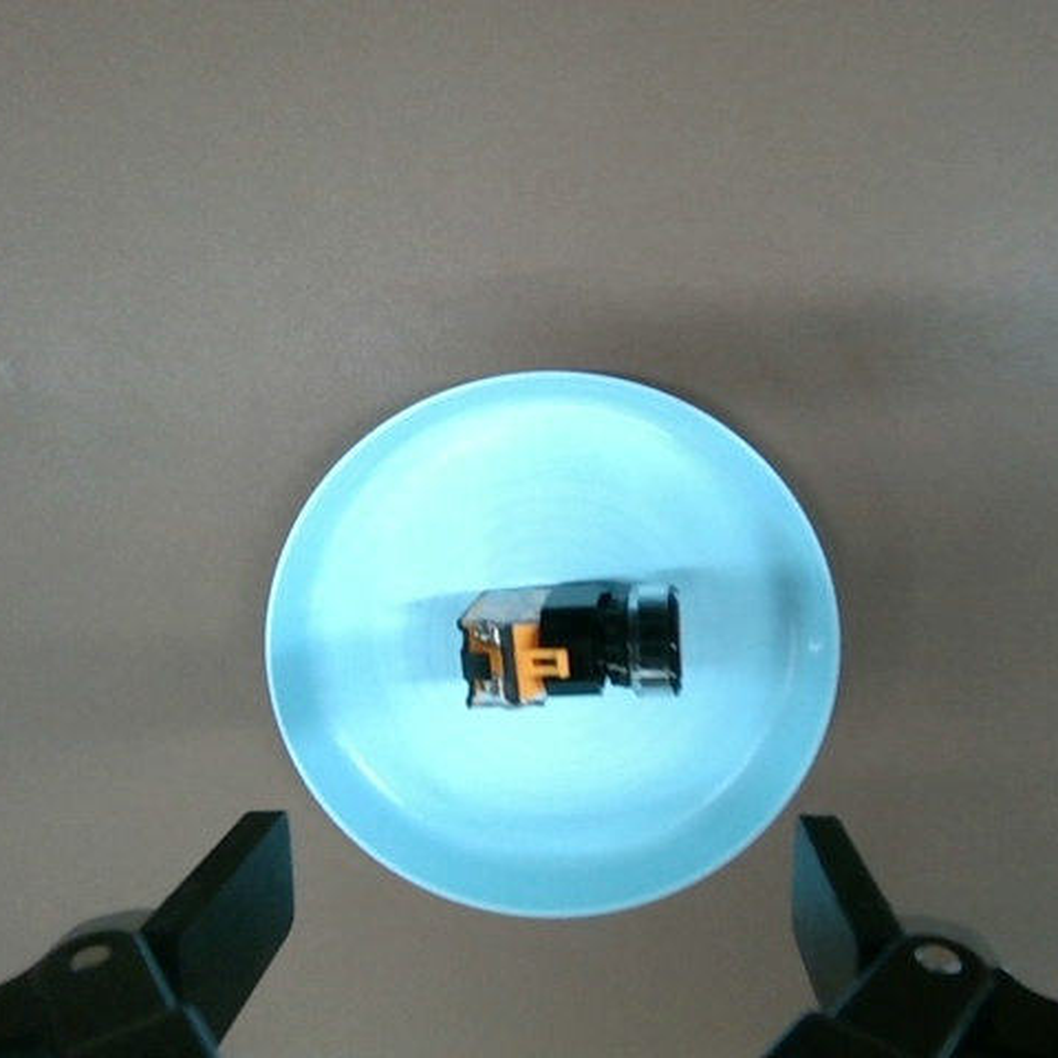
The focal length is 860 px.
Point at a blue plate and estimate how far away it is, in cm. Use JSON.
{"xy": [576, 805], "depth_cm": 30.3}
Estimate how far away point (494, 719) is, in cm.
29.5
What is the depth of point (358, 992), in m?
0.322
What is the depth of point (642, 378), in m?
0.277
